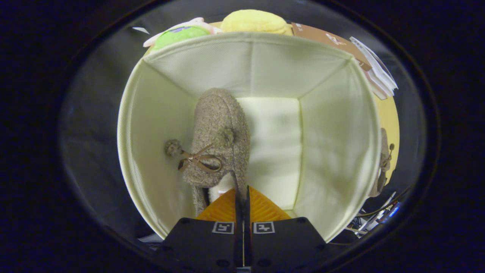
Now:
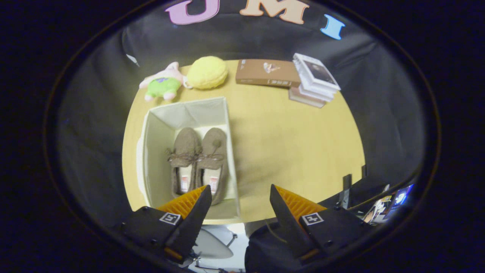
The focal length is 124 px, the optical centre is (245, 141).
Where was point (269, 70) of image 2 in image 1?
[336, 42]
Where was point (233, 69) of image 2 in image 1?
[288, 28]
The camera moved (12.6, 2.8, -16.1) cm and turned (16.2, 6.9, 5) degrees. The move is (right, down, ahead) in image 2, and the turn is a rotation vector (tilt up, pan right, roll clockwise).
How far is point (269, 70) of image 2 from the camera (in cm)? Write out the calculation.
In image 1: (336, 42)
Lens distortion: too large to triangulate
Estimated depth ≈ 44.1 cm
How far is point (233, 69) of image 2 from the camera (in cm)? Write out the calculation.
In image 1: (288, 28)
Lens distortion: too large to triangulate
Estimated depth ≈ 51.1 cm
